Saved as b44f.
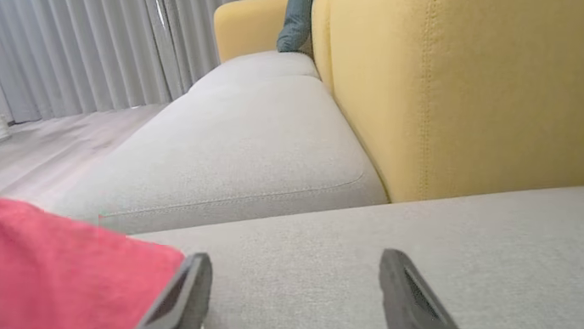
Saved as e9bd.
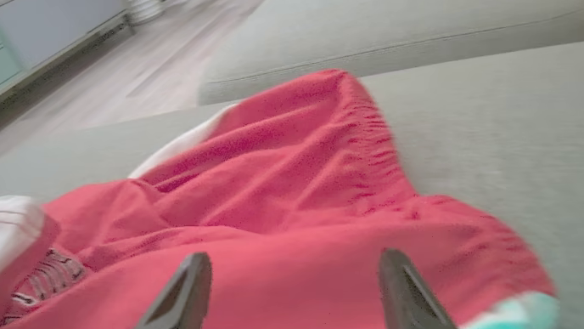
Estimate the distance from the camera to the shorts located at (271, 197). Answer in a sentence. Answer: In camera coordinates, the shorts located at (271, 197) have a depth of 0.209 m.
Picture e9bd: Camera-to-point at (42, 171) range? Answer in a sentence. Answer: Relative to the camera, the point at (42, 171) sits at a depth of 0.422 m.
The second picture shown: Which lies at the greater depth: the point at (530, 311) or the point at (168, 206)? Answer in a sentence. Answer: Given the point at (530, 311) and the point at (168, 206), the farther one from the lens is the point at (168, 206).
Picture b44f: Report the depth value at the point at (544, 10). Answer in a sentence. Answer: From the look of it, the point at (544, 10) is 0.494 m from the camera.
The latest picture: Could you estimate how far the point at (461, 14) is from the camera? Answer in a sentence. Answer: From the look of it, the point at (461, 14) is 0.518 m from the camera.
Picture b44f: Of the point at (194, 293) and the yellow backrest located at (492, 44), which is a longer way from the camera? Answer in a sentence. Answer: From the camera's viewpoint, the farther of the point at (194, 293) and the yellow backrest located at (492, 44) is the yellow backrest located at (492, 44).
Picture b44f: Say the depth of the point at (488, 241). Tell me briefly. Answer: The point at (488, 241) sits 0.345 m from the camera.
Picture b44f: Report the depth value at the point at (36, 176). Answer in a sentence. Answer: The z-distance from the camera to the point at (36, 176) is 2.124 m.
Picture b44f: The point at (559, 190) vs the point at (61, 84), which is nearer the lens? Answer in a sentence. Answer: The nearer to the camera, of the point at (559, 190) and the point at (61, 84), is the point at (559, 190).
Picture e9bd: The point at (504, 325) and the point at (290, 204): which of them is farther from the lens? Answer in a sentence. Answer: For the point at (504, 325) versus the point at (290, 204), the deeper object is the point at (290, 204).
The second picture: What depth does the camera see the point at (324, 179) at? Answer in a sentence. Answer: The range from the camera to the point at (324, 179) is 0.199 m.
